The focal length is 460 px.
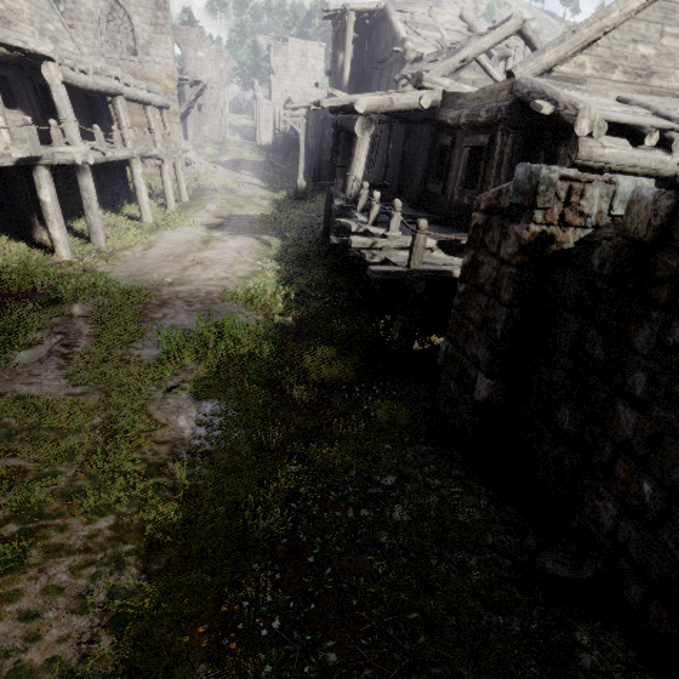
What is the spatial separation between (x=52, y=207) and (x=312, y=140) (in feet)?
102

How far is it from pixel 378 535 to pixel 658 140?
26.9 ft

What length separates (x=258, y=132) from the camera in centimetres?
5689

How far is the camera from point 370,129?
13330mm

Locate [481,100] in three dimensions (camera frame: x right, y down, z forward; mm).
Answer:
(3224, -5343, 10418)

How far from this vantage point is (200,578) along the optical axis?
13.1ft

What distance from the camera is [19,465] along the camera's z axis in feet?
17.3

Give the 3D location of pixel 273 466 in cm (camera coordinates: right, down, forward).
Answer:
(-79, 158, 563)

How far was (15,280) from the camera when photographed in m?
11.2

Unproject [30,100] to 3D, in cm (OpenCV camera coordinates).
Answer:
(-1030, -796, 1691)

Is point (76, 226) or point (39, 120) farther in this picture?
point (76, 226)

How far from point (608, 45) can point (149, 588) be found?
1185 cm

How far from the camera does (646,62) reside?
9.34m

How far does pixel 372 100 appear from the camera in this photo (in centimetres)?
1292

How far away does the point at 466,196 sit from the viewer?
1065 cm

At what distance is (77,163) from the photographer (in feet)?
45.8

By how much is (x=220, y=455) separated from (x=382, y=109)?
11019mm

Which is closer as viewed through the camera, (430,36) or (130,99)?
(130,99)

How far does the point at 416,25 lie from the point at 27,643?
30.7 meters

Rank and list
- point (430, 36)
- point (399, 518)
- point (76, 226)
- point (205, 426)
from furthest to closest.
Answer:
point (430, 36), point (76, 226), point (205, 426), point (399, 518)

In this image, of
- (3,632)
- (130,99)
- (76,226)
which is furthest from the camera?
(130,99)

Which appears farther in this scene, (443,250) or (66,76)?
(66,76)

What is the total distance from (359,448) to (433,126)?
35.3 ft
